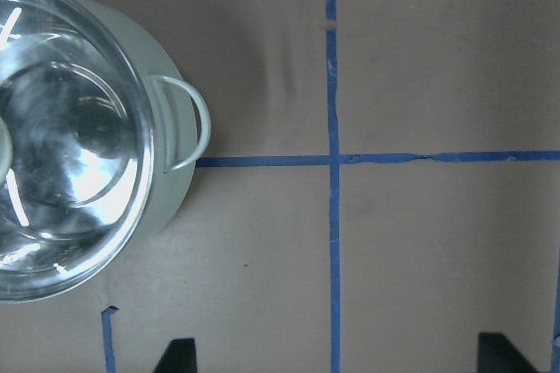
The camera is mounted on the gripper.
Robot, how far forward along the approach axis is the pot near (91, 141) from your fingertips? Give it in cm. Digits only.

27.0

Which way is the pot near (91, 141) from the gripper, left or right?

left

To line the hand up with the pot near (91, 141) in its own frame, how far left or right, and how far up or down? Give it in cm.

left 20.3, up 6.2

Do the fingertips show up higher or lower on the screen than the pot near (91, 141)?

lower

